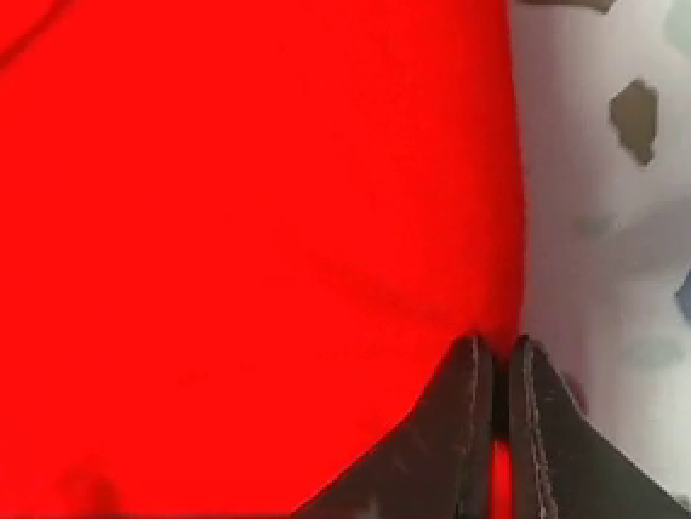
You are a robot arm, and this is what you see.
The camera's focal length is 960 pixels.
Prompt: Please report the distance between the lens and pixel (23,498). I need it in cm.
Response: about 24.9 cm

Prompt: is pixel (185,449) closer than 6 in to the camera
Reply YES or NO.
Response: NO

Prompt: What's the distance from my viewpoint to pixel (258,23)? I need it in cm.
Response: about 16.1 cm

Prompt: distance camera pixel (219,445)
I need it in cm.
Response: about 21.4 cm

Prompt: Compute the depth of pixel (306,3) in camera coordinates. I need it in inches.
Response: about 6.1 in

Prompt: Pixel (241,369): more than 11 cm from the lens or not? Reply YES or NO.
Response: YES

